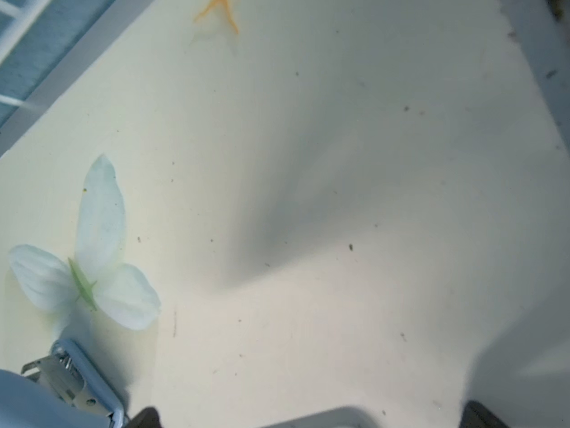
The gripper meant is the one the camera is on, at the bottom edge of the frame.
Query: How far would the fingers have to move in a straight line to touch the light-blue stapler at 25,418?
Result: 12.3 cm
